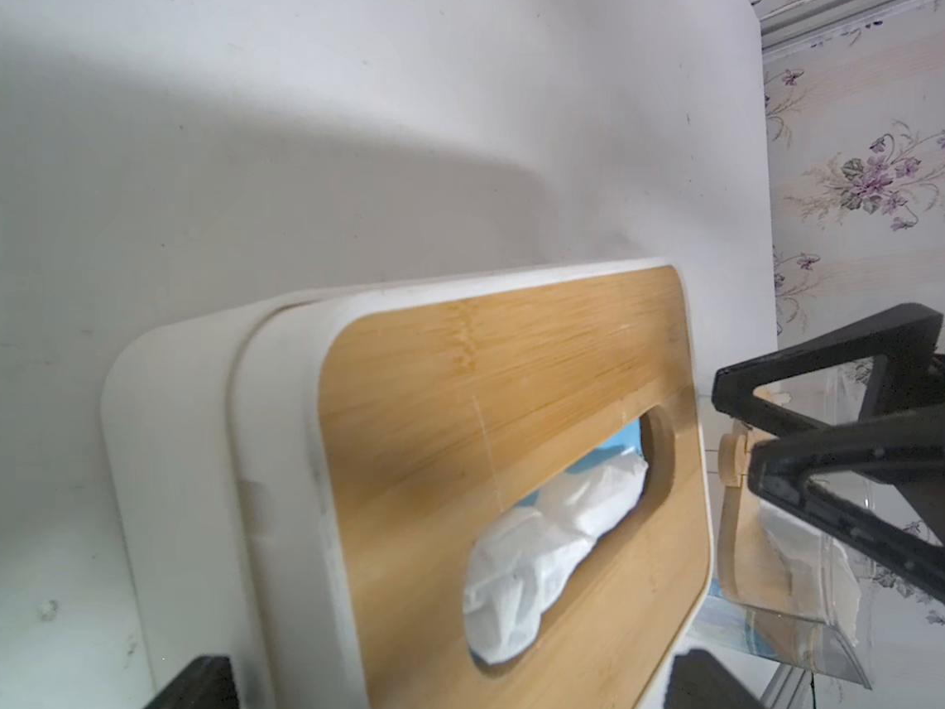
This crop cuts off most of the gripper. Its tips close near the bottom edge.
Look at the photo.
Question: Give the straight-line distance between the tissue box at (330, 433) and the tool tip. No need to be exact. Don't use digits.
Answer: Five centimetres

